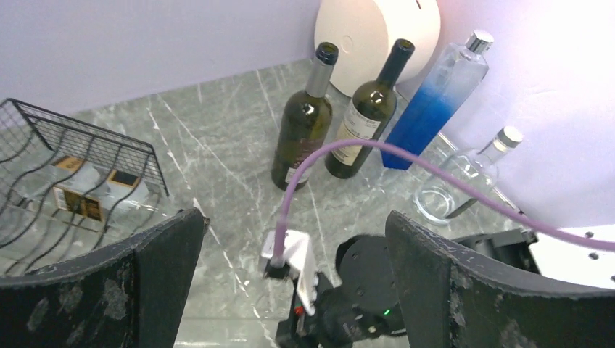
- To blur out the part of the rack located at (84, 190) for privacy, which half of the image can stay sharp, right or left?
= right
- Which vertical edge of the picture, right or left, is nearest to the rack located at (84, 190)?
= left
